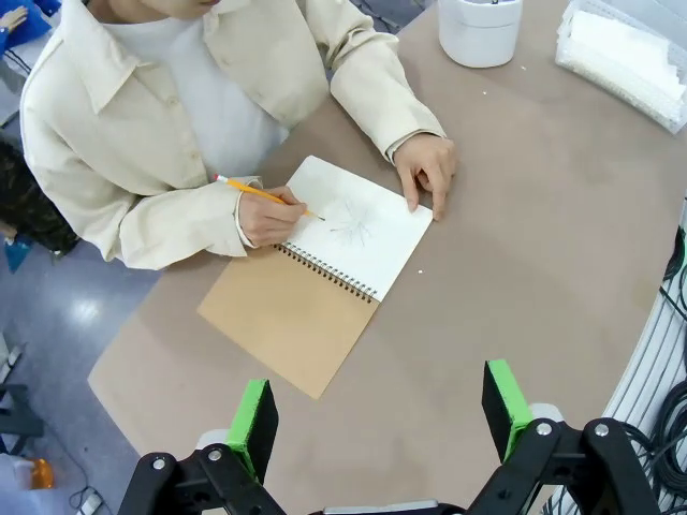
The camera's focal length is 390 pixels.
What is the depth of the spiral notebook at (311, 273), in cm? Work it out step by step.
Physical size: about 28.1 cm
Opposite edges: (256, 357), (372, 183)
Size in the image = sqrt((372 - 256)^2 + (357 - 183)^2) = 209 px
Distance = focal length * physical size / size in the image = 390 * 28.1 / 209 = 52.4 cm
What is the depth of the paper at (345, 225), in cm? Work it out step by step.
Physical size: about 13.2 cm
Opposite edges: (323, 263), (371, 182)
Size in the image = sqrt((371 - 323)^2 + (263 - 182)^2) = 94 px
Distance = focal length * physical size / size in the image = 390 * 13.2 / 94 = 54.8 cm
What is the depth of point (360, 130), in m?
0.570
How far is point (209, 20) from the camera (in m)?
0.399
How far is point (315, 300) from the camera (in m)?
0.486
